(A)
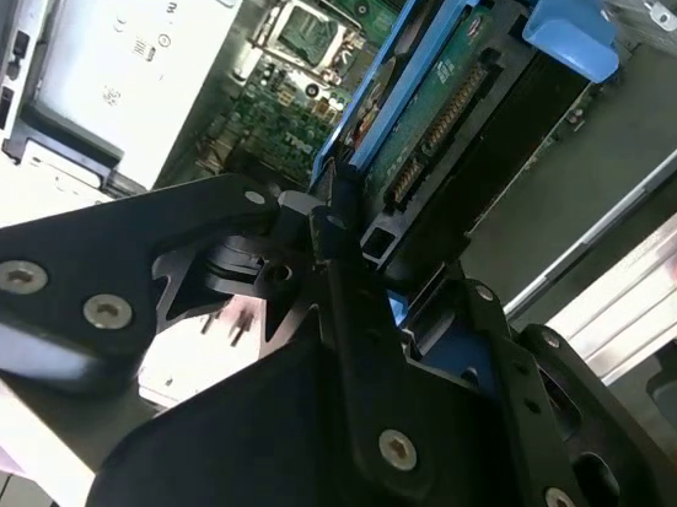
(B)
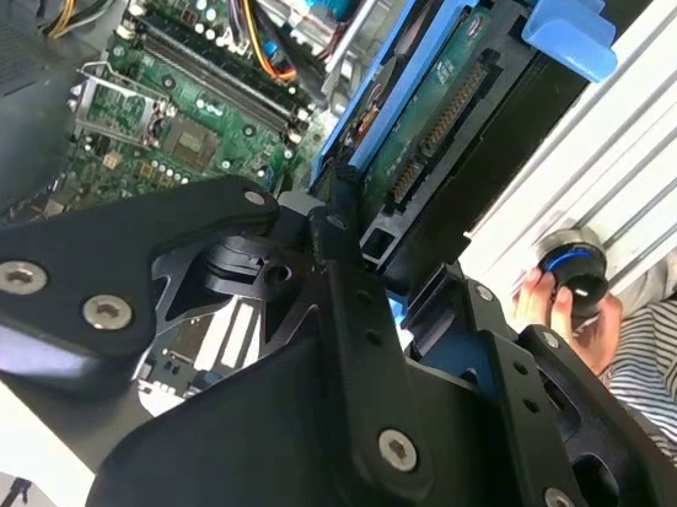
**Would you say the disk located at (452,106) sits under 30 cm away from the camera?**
yes

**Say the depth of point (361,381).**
7.1 cm

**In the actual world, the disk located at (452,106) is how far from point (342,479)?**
8.6 cm

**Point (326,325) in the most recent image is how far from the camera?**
8.3 cm

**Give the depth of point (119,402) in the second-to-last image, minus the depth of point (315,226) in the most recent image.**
-4.6 cm

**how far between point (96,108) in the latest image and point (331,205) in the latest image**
36.7 cm

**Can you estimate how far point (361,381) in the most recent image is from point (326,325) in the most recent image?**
1.5 cm

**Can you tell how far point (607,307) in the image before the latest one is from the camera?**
52.7 cm

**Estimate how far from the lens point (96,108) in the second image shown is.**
41.3 cm

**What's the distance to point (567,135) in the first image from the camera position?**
39.6 cm

